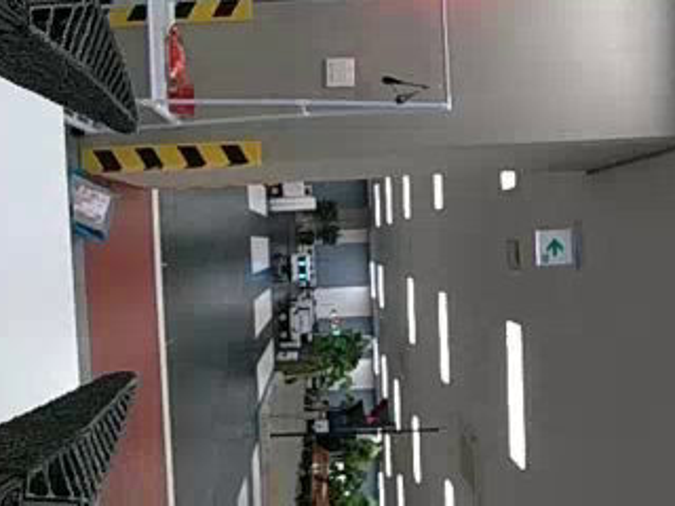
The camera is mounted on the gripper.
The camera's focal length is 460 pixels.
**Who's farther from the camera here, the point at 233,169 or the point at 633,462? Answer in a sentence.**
Seen from the camera, of the point at 233,169 and the point at 633,462 the further one is the point at 633,462.

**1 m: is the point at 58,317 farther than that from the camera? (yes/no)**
no

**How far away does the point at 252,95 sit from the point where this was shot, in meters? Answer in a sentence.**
The distance between the lens and the point at 252,95 is 1.96 m.

